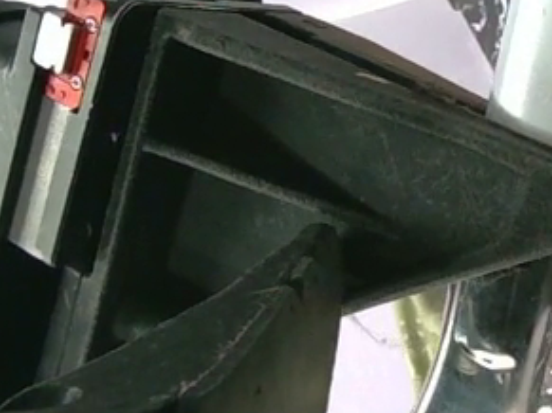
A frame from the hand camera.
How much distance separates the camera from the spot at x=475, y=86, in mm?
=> 925 millimeters
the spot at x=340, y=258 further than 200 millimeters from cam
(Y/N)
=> N
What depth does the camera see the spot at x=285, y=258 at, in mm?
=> 128 millimeters
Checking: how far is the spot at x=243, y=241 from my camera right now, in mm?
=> 161 millimeters
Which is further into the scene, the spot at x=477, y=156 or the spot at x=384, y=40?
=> the spot at x=384, y=40
